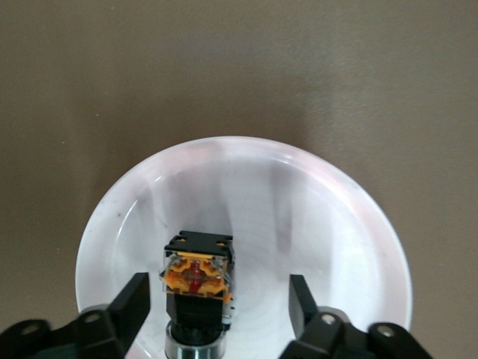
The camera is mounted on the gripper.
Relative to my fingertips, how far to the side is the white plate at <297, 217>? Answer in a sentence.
Relative to the jaws, the side-to-side position of the white plate at <297, 217> is 43 millimetres to the right.
